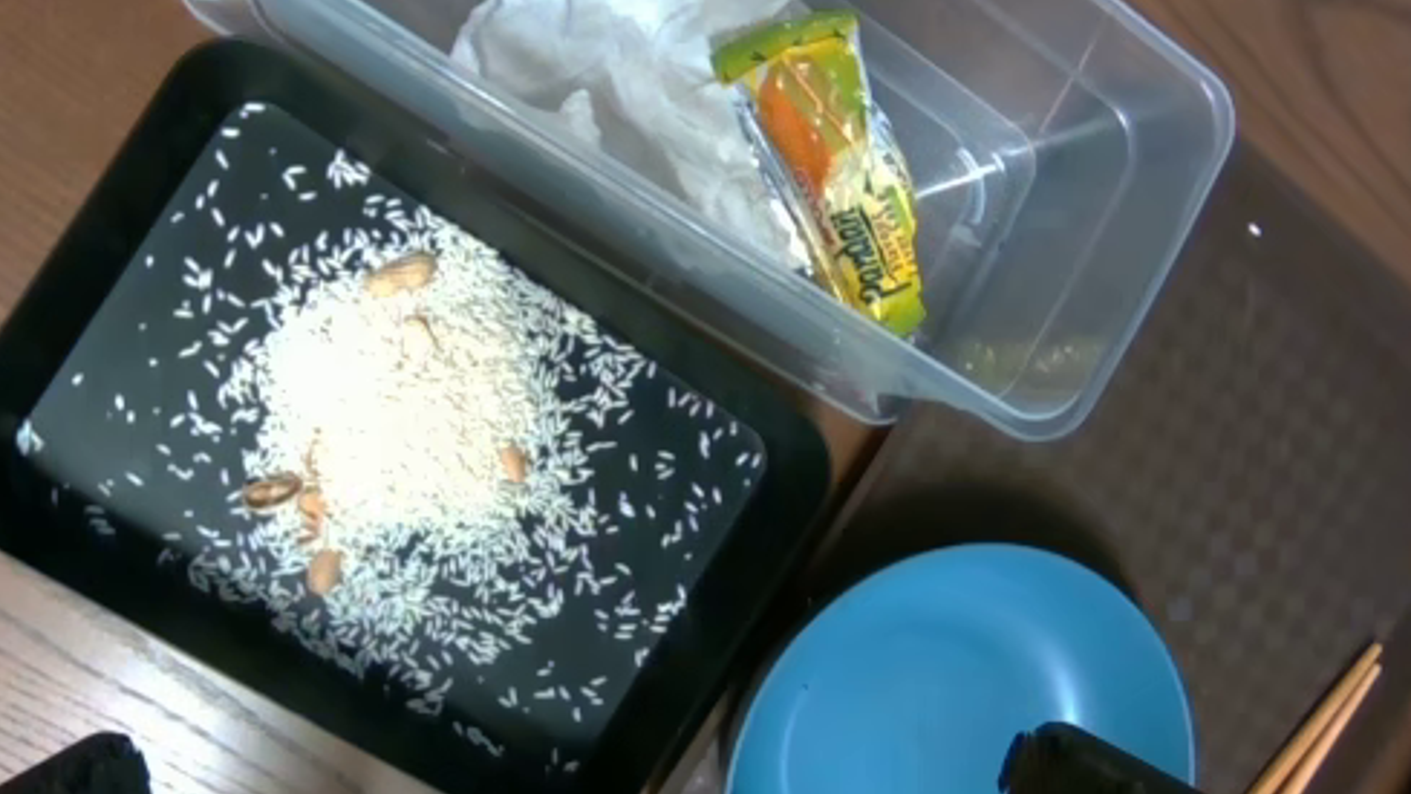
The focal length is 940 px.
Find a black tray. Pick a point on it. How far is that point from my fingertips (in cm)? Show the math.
Where the fingertips would meet: at (564, 781), depth ≈ 9.5 cm
Black tray: at (36, 515), depth ≈ 33.8 cm
Forward = object depth - fingertip depth = 33.8 - 9.5 = 24.3 cm
Right of the fingertips ≈ -19.4 cm
Down from the fingertips ≈ -1.0 cm
Straight-line distance = √(forward² + right² + down²) = √(24.3² + (-19.4)² + (-1.0)²) = 31.1 cm
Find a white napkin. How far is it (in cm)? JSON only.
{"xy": [601, 18], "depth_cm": 33.5}
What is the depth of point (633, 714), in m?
0.381
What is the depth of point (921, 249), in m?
0.388
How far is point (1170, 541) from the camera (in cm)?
42.5
